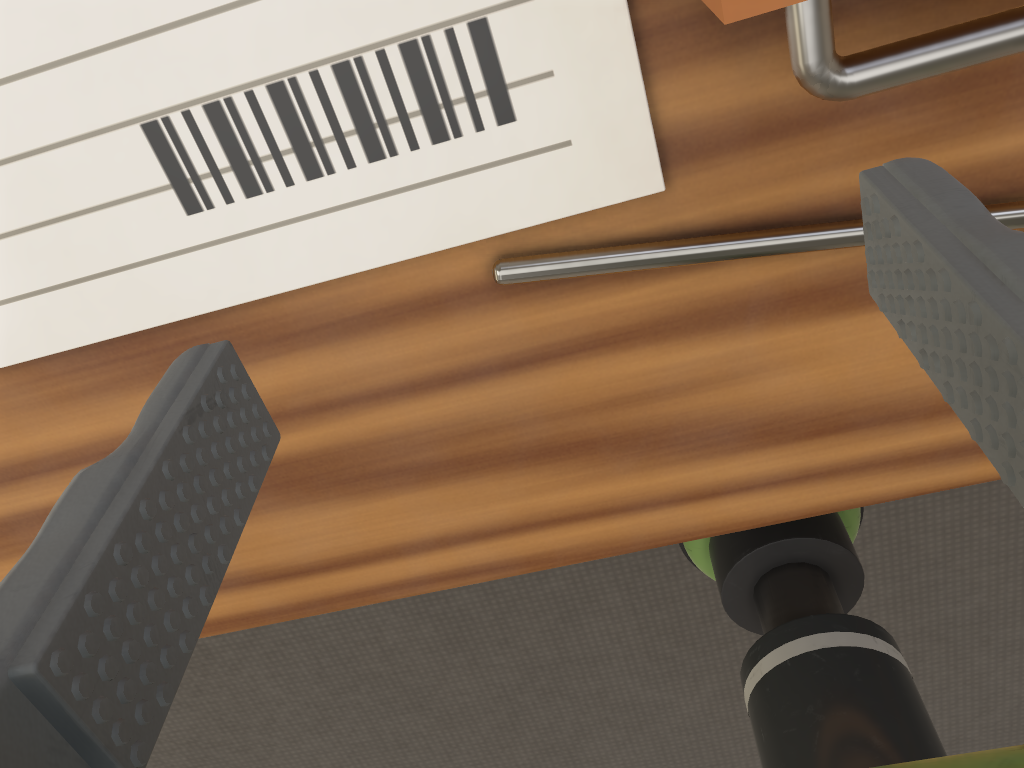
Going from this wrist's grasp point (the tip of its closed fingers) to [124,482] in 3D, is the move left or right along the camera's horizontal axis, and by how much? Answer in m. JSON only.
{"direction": "left", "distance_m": 0.057}

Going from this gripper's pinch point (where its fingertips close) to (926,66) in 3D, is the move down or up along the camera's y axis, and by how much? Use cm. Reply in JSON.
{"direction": "up", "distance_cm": 10.2}

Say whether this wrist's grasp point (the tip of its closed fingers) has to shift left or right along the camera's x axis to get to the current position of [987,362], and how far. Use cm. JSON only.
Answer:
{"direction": "right", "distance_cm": 4.9}

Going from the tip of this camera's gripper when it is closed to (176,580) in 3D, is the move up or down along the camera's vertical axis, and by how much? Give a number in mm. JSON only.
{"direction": "down", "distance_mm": 38}

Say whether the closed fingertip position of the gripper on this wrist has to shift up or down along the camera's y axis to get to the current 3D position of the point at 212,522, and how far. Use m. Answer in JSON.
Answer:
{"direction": "down", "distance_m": 0.032}

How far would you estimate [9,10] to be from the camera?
1.171 feet

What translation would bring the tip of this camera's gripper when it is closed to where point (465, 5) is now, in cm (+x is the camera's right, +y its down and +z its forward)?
(-2.4, -14.3, 20.8)

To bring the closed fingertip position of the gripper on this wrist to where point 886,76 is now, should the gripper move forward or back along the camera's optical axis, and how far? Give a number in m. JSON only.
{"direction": "forward", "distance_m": 0.167}

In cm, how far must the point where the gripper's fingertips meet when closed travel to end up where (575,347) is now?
30.1

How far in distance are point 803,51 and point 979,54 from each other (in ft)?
0.20

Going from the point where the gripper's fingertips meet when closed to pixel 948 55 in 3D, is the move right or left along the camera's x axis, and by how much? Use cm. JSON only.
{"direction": "right", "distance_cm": 15.0}

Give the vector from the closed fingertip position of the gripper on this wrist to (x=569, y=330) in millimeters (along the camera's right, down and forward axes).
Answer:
(24, -16, 294)

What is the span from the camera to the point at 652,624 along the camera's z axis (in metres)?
1.66

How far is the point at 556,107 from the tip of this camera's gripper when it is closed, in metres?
0.25

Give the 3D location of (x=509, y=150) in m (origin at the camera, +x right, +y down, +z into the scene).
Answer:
(-0.001, -0.104, 0.386)

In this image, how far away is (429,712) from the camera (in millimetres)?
1818

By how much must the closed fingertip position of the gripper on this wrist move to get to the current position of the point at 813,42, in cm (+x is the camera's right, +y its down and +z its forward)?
(10.1, -10.9, 16.1)

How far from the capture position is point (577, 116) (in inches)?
14.85
